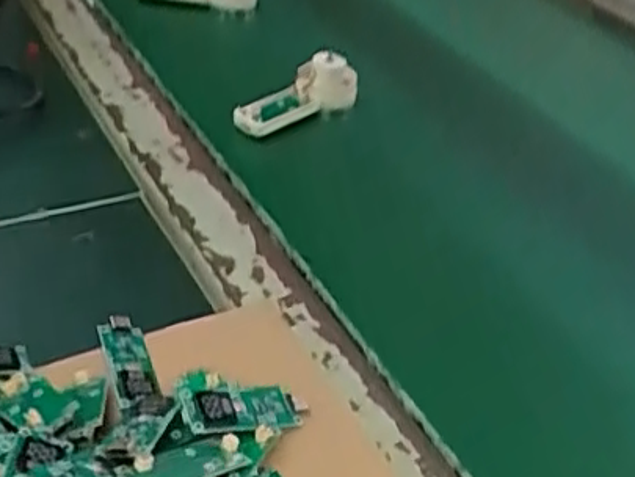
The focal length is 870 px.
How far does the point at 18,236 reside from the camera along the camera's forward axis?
41.3cm

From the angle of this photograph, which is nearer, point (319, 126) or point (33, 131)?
point (33, 131)

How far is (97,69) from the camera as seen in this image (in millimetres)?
549

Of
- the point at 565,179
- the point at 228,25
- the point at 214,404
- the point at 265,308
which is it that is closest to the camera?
the point at 214,404

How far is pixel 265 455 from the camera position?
0.319m

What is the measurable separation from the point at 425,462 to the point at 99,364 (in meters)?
0.133

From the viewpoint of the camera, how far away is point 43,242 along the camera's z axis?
1.342 feet

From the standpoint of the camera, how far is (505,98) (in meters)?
0.664

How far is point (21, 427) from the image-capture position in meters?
0.293

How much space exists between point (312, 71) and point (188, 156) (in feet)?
0.360

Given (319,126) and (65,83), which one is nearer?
(65,83)

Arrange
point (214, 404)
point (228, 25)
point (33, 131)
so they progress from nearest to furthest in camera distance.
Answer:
point (214, 404) < point (33, 131) < point (228, 25)

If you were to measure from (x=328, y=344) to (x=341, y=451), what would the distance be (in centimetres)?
5.9

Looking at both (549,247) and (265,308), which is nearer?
(265,308)

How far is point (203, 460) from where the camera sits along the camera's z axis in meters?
0.302

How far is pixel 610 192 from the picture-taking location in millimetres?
738

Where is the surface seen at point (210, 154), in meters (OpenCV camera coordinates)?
(-0.060, -0.048, 0.493)

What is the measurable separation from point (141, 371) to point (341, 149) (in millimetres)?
281

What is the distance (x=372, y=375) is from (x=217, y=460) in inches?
3.63

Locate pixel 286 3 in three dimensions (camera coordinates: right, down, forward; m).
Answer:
(-0.025, -0.187, 0.696)

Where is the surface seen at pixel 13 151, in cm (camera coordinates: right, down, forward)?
(-17.2, -4.9, 48.9)

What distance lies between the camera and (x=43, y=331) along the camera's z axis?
45.1cm

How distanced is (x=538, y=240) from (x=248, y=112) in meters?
0.334
